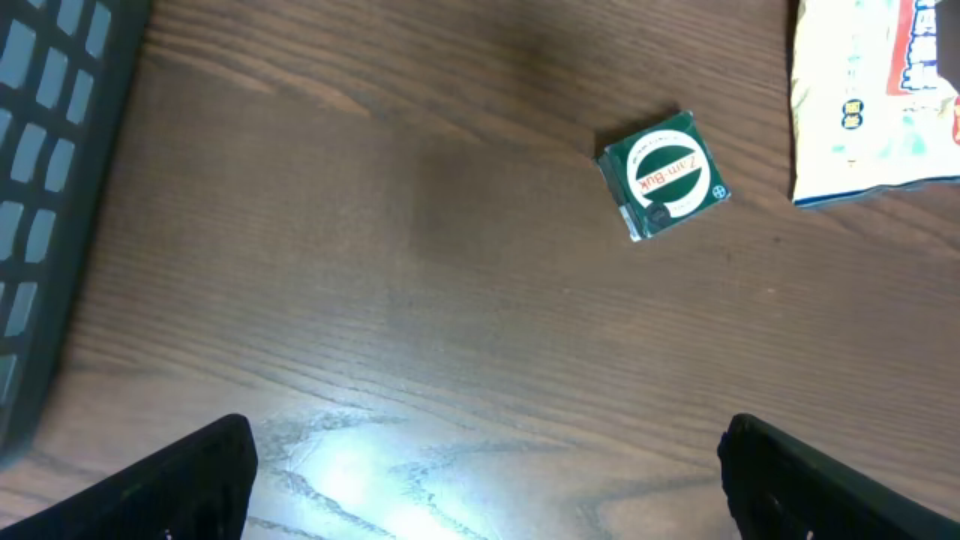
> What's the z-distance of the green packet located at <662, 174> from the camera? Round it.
0.31m
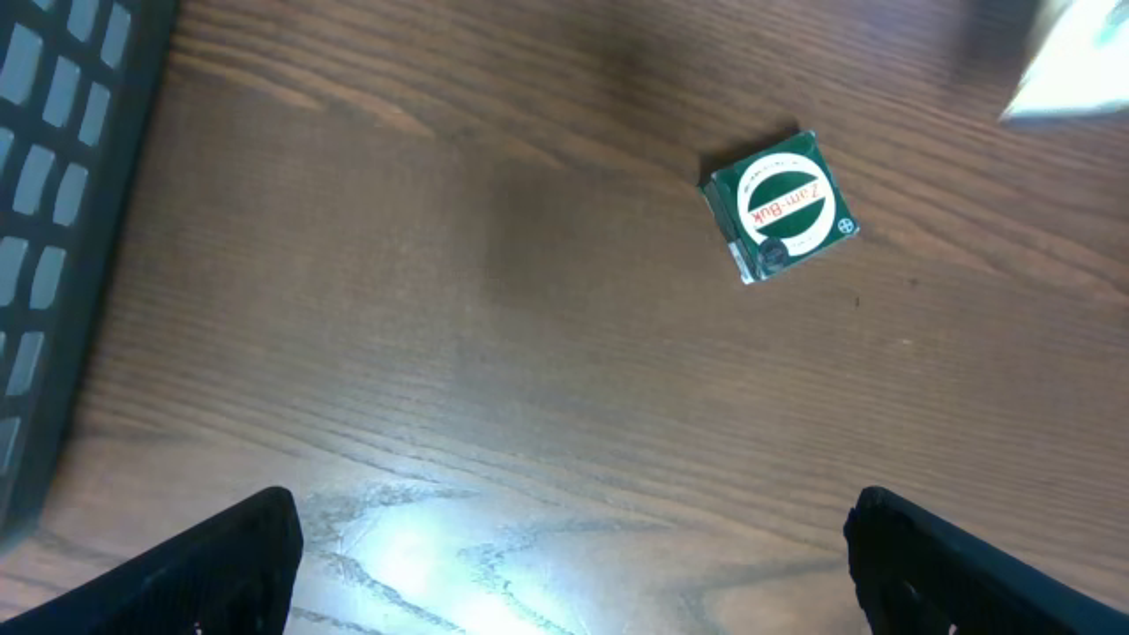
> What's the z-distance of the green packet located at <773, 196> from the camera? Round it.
0.31m
